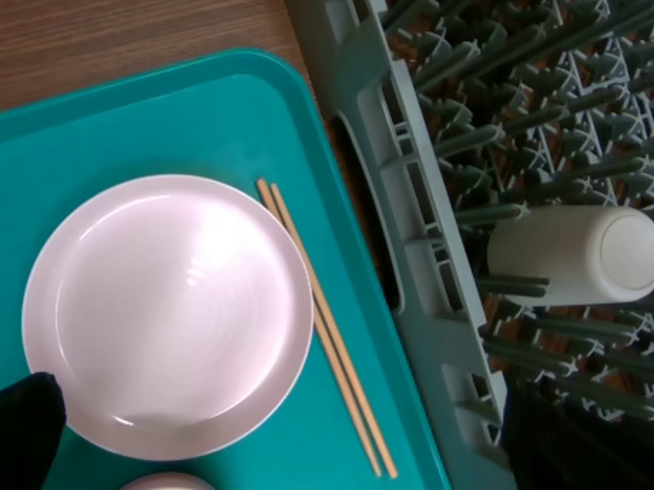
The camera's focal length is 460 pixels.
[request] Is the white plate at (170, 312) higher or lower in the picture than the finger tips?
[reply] higher
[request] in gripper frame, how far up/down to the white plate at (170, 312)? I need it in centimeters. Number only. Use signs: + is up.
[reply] -11.6
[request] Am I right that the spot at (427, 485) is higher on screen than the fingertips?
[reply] no
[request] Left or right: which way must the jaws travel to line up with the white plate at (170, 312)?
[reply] left
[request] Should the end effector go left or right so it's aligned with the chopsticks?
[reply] right
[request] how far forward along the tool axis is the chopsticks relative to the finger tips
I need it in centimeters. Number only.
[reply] 20.9
